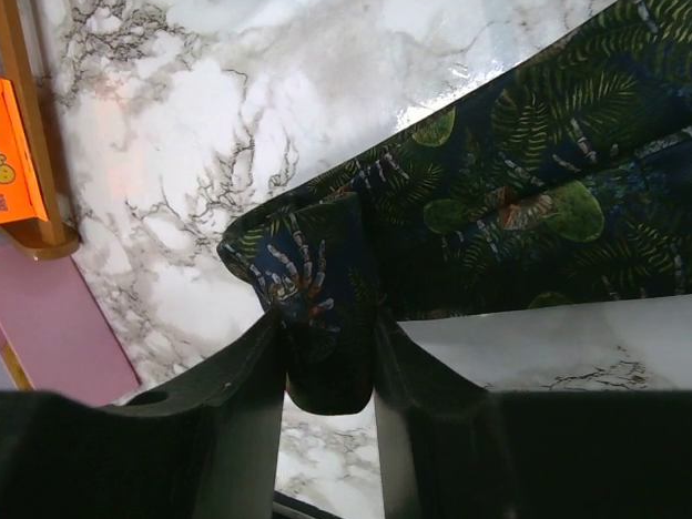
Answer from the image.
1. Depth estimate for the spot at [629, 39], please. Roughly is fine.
4 in
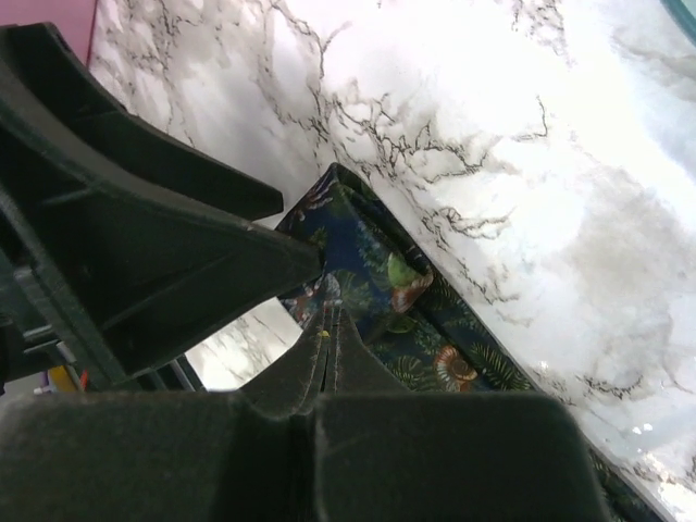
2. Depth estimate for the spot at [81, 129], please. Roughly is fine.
7 in
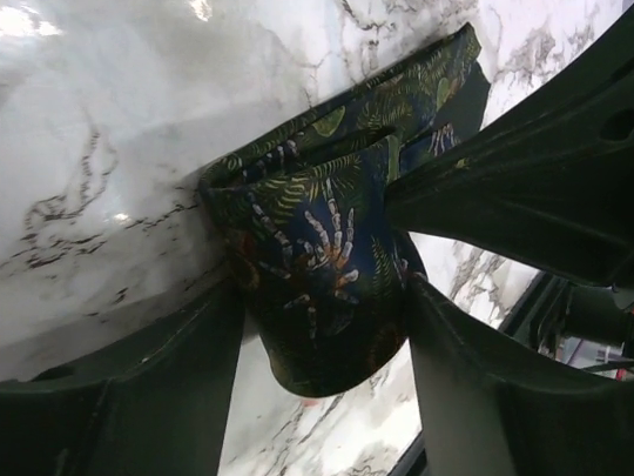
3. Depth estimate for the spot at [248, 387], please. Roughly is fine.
7 in
